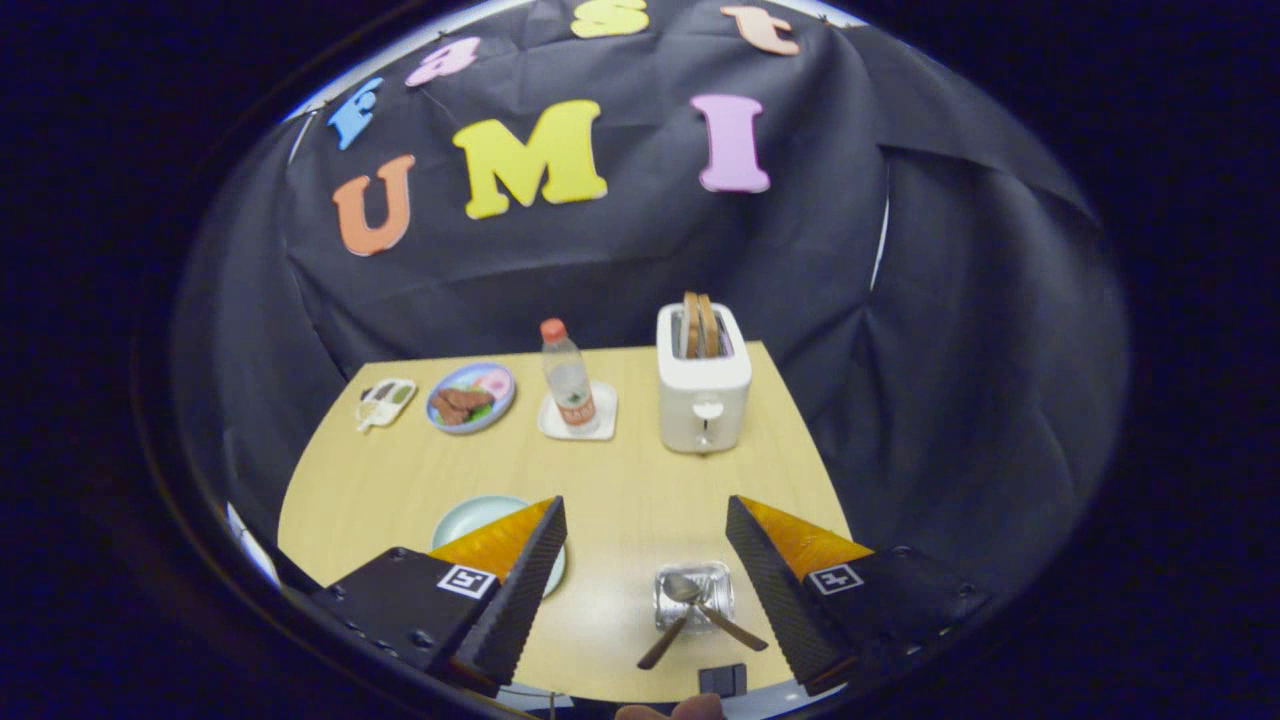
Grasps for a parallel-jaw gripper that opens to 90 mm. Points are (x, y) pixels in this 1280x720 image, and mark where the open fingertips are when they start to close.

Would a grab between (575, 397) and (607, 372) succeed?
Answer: No

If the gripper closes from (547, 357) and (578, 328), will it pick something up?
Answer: Yes

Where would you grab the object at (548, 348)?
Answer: [[536, 345], [576, 337]]

